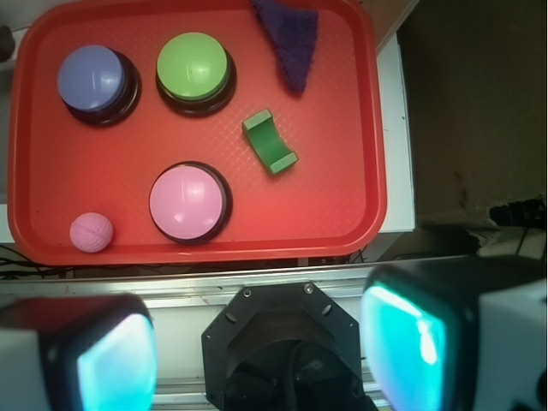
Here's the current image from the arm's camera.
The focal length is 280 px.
please estimate depth for the green button at 194,64
[cm] No need to be exact.
=> About 28 cm
What's the distance from my viewpoint to the pink button at 188,201 (cm)? No need to be exact.
=> About 27 cm
What is the distance between the camera and the pink ball at 90,232 (cm)? No need to be exact.
=> About 27 cm
